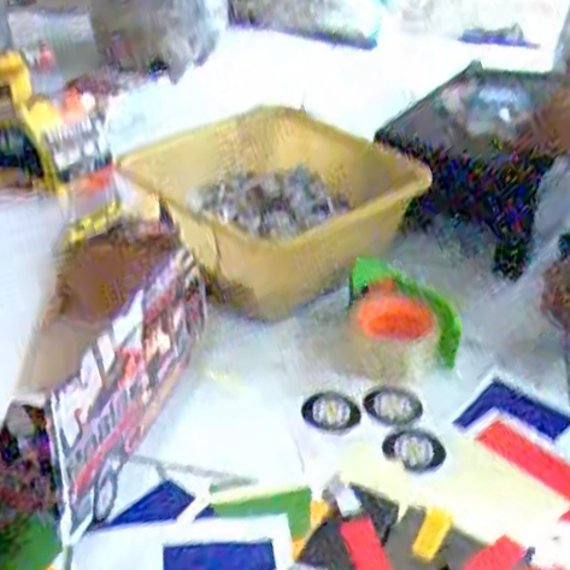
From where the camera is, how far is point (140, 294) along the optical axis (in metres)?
0.650

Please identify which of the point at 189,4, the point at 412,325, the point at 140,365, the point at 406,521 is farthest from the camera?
the point at 189,4

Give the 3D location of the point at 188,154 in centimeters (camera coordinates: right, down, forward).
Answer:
(-11.8, -15.9, 104.9)

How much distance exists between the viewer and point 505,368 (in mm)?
856

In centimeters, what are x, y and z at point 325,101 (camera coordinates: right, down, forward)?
(8.0, -35.8, 168.4)

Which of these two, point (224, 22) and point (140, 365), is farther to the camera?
point (224, 22)

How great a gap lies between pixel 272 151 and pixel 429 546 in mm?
651

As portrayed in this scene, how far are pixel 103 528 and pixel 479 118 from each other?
65.7 centimetres

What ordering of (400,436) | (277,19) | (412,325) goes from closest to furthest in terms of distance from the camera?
1. (400,436)
2. (412,325)
3. (277,19)

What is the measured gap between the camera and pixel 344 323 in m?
0.864

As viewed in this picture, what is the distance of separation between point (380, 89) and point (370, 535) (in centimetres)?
136.7

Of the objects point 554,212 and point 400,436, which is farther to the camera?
point 554,212

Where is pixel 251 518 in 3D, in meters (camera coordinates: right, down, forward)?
(-0.028, 0.194, 0.696)

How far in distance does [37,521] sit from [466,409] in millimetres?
416

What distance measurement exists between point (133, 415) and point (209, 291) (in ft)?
0.757

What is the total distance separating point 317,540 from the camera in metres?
0.436

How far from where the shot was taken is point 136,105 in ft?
4.574

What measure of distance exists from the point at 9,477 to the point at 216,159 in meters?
0.601

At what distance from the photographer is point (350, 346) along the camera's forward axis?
844 millimetres

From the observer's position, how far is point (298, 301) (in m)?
0.906

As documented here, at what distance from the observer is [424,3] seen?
5.816 ft

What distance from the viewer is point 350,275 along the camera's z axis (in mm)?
892

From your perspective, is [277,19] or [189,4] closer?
[189,4]
